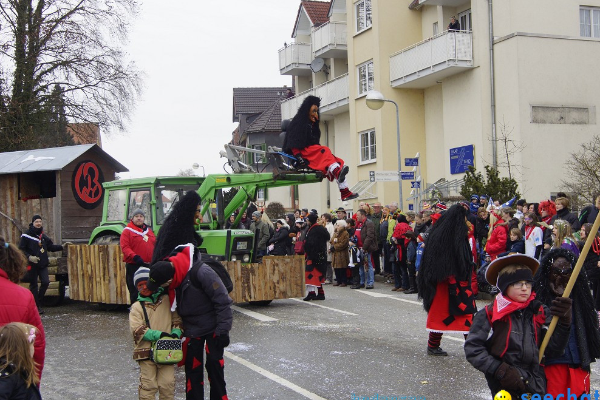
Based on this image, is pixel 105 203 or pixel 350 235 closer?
pixel 105 203

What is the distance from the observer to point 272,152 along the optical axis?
40.0ft

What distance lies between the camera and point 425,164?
27613 mm

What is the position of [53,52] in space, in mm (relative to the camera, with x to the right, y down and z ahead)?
(-9959, -5955, 27860)

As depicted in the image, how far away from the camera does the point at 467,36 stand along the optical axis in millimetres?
23554

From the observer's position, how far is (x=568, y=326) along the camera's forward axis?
13.9 ft

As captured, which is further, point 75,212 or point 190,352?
point 75,212

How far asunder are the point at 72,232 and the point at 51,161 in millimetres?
1641

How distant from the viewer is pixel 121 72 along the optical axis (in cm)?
2929

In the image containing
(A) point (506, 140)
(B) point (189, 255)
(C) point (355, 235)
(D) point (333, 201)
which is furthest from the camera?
(D) point (333, 201)

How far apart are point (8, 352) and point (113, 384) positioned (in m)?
3.96

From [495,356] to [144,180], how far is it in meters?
9.93

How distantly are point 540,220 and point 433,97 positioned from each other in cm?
1476

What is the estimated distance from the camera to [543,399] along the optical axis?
434cm

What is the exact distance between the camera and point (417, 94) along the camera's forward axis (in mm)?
27759

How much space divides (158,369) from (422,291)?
12.5 ft

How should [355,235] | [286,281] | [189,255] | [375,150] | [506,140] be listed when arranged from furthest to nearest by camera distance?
[375,150] → [506,140] → [355,235] → [286,281] → [189,255]

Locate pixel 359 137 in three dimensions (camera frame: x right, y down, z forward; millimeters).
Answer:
(2609, -2727, 29977)

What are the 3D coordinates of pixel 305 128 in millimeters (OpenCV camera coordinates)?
(99, -1210, 11720)

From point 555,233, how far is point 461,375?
9.44ft

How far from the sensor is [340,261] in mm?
16592

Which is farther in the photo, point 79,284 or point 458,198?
point 458,198

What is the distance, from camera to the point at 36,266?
43.5ft
